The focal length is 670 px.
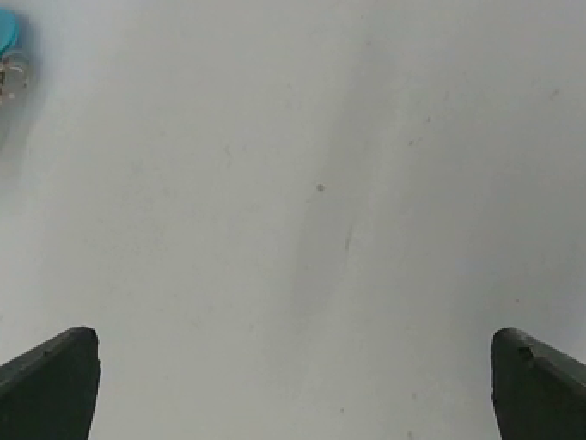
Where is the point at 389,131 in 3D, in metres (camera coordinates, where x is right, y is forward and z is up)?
(0.053, 0.377, 0.049)

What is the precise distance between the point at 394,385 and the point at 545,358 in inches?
9.55

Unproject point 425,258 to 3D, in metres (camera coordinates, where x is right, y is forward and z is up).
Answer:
(0.070, 0.355, -0.021)

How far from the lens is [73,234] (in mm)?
468

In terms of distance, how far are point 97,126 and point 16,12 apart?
0.14 meters

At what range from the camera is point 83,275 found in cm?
45.8

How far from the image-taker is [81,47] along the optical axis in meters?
0.49

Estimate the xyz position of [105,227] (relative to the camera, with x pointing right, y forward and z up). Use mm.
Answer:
(-127, 456, -6)

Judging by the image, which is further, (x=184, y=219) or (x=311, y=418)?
(x=184, y=219)

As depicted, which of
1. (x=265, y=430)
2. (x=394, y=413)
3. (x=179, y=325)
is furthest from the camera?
(x=179, y=325)

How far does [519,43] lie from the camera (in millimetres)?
353

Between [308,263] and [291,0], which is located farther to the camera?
[291,0]

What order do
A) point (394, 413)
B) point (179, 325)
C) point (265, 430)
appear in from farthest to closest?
1. point (179, 325)
2. point (265, 430)
3. point (394, 413)

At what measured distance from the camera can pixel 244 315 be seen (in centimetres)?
39.8

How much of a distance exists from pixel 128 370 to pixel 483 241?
23.8cm

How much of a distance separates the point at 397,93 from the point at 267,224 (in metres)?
0.11

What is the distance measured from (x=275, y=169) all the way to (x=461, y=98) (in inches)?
4.49

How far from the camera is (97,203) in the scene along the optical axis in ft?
1.52

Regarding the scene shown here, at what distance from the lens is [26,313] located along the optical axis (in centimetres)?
47.7

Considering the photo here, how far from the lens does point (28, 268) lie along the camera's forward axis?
19.00 inches

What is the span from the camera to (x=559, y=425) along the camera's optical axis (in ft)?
0.35

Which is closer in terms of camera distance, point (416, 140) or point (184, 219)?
point (416, 140)

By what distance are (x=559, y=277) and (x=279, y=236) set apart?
6.16 inches
